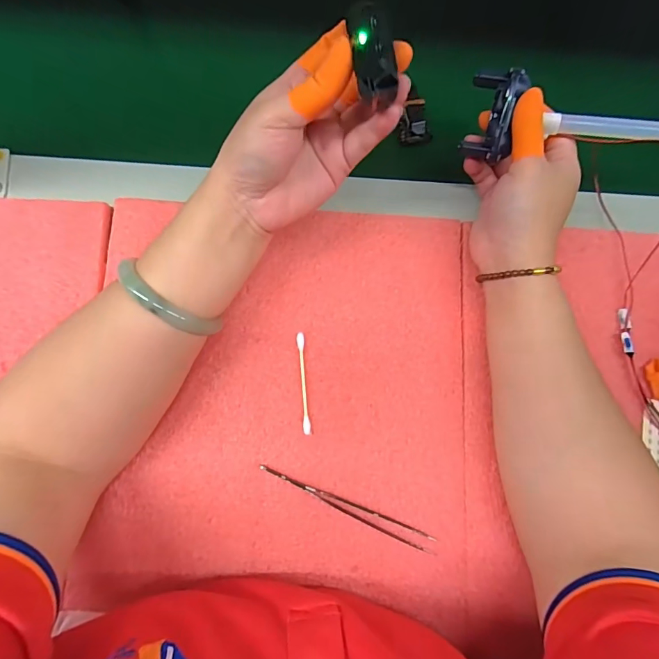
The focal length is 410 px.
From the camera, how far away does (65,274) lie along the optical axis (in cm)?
29.4

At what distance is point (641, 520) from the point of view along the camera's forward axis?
0.789 feet

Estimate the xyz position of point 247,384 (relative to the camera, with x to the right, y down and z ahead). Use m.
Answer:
(-0.060, 0.040, 0.296)

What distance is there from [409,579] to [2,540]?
0.240m

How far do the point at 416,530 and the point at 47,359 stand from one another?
26.1 centimetres

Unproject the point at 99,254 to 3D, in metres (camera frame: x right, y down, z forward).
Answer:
(-0.169, -0.055, 0.299)

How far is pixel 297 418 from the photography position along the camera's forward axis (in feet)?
0.966

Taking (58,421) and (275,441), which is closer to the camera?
(58,421)

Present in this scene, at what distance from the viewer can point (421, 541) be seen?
0.286 m

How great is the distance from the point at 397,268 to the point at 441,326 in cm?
5.6

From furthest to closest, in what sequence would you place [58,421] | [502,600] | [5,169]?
[5,169], [502,600], [58,421]

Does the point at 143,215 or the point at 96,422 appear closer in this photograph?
the point at 96,422

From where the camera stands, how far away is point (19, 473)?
0.208 meters

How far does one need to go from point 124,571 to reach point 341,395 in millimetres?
188

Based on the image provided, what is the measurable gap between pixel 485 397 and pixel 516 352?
5.0 cm

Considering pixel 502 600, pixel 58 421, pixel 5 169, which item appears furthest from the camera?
pixel 5 169

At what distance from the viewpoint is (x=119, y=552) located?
27.5cm

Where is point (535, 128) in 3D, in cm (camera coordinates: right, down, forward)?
(13.3, -12.9, 26.2)

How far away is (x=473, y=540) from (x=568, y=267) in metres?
0.222

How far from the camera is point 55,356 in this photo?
0.751 feet

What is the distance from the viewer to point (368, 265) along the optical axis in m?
0.314

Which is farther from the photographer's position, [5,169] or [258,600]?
[5,169]

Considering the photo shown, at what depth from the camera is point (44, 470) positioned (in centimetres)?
21.4
